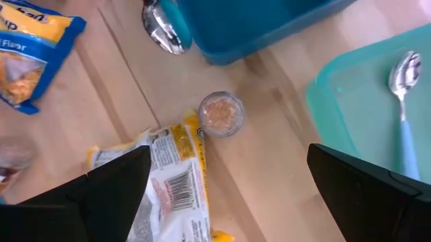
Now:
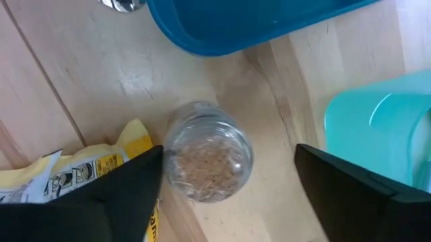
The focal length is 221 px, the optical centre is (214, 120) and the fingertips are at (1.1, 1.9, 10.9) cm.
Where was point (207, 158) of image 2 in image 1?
[219, 108]
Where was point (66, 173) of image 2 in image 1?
[155, 135]
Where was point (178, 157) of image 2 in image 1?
[205, 107]
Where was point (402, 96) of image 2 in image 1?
[329, 65]
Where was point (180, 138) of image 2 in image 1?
[206, 100]
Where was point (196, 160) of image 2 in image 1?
[213, 109]
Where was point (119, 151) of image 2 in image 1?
[181, 121]
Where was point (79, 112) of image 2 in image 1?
[158, 110]
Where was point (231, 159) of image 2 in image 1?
[230, 108]
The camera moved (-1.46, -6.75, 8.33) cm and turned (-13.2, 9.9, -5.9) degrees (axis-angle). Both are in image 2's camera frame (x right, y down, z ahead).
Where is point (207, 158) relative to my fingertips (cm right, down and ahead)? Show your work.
Match in image 1: (219, 108)
Lens distortion: small
Without the rotation = (219, 108) rotated by (13.2, -9.9, 5.9) degrees = (184, 53)
Disparity in y = 53 − 158 = -105 px
Pixels from centre = 53 − 120 = -67 px
Depth = (focal length × move down − pixels from centre × move ahead) ÷ disparity = (221 × (-6.75) − (-67) × 8.33) ÷ (-105) = (-1491.75 − (-558.11)) ÷ (-105) = -933.64 ÷ (-105) = 8.9 cm
Right of the camera = (x − centre x) × depth ÷ focal length = (207 − 214) × 8.9 ÷ 221 = -0.3 cm
Down from the camera = (y − centre y) × depth ÷ focal length = (158 − 120) × 8.9 ÷ 221 = 1.5 cm
From the fingertips = (right, down, depth) − fingertips = (-0.3, 1.5, 8.9) − (1.1, 1.9, 10.9) = (-1.4, -0.4, -2.0) cm
Between the fingers? yes
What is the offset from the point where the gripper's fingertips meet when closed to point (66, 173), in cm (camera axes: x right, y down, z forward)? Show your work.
Match in image 1: (155, 135)
Lens distortion: small
Without the rotation = (155, 135) rotated by (13.2, -9.9, 5.9) degrees = (112, 74)
Disparity in y = 74 − 173 = -99 px
Pixels from centre = 74 − 120 = -46 px
Depth = (focal length × move down − pixels from centre × move ahead) ÷ disparity = (221 × (-6.75) − (-46) × 8.33) ÷ (-99) = (-1491.75 − (-383.18)) ÷ (-99) = -1108.57 ÷ (-99) = 11.2 cm
Right of the camera = (x − centre x) × depth ÷ focal length = (66 − 214) × 11.2 ÷ 221 = -7.5 cm
Down from the camera = (y − centre y) × depth ÷ focal length = (173 − 120) × 11.2 ÷ 221 = 2.7 cm
From the fingertips = (right, down, depth) − fingertips = (-7.5, 2.7, 11.2) − (1.1, 1.9, 10.9) = (-8.6, 0.8, 0.3) cm
Between the fingers? no
